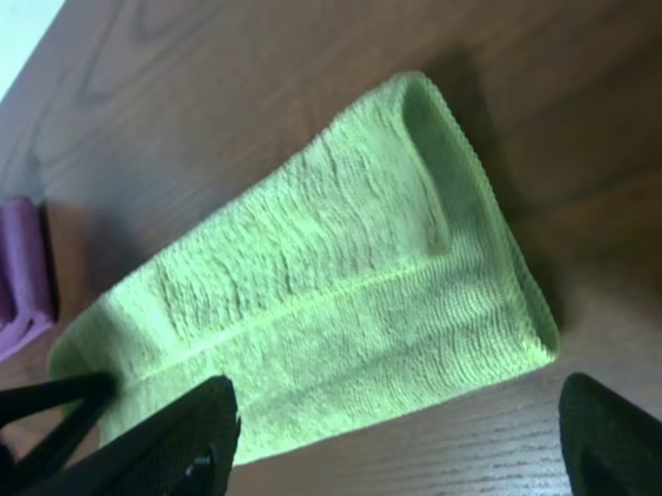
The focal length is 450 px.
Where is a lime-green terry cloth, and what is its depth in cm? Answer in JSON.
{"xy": [348, 295], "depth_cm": 17.1}
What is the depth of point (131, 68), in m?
0.31
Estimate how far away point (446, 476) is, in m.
0.16
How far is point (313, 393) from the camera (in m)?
0.18
